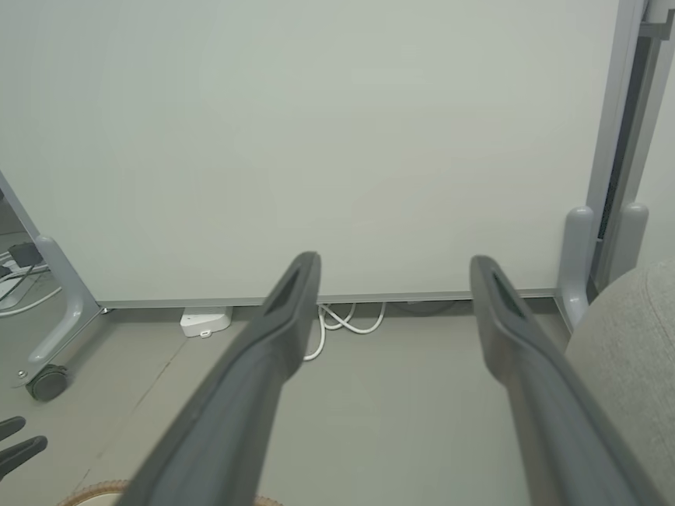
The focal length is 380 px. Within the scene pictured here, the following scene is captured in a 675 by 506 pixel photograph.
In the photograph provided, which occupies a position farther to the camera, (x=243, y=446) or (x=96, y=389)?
(x=96, y=389)

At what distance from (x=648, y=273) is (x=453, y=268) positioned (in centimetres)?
37.0

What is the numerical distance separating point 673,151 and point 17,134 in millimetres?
998

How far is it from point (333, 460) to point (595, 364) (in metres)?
0.40

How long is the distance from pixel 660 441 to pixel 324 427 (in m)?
0.48

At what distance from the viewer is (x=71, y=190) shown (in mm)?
709

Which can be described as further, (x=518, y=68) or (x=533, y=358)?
(x=518, y=68)

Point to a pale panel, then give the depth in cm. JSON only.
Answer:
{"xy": [292, 125], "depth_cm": 55.6}

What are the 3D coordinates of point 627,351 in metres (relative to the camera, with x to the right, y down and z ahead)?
(0.207, 0.072, 0.243)

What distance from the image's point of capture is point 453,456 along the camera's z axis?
51.3cm

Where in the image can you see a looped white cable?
(339, 322)

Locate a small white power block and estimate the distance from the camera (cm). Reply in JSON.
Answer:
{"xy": [206, 322], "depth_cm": 82.9}

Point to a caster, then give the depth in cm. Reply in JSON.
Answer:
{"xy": [48, 382], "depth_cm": 76.2}

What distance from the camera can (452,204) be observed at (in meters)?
0.57

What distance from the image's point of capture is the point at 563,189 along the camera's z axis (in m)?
0.52

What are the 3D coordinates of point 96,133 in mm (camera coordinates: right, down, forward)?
(-367, -185, 632)

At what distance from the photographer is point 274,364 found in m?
0.08

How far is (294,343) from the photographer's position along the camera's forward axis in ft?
0.28

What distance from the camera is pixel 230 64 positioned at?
526mm

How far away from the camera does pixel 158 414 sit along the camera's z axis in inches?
27.08

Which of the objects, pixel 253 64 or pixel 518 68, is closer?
pixel 518 68
